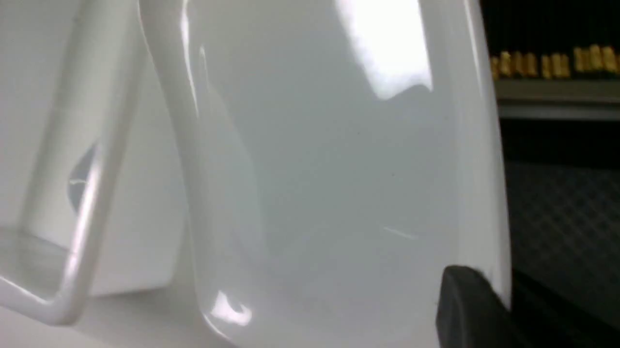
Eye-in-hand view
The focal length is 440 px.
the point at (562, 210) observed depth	13.3 inches
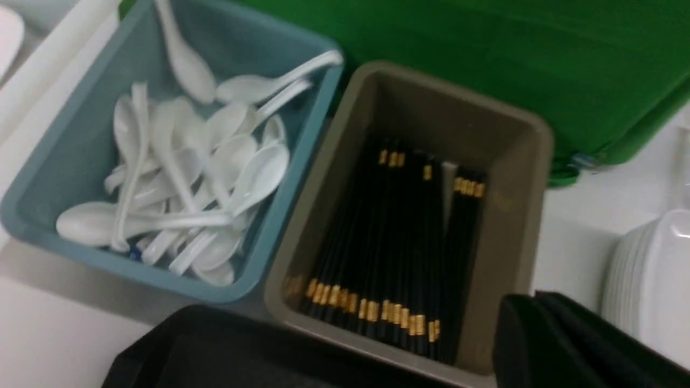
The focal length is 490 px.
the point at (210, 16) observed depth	21.6 inches
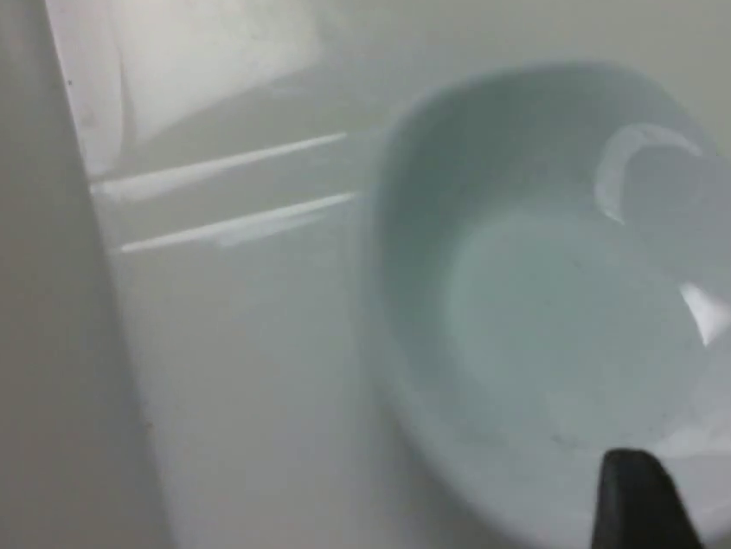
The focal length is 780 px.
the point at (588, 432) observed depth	8.6 inches
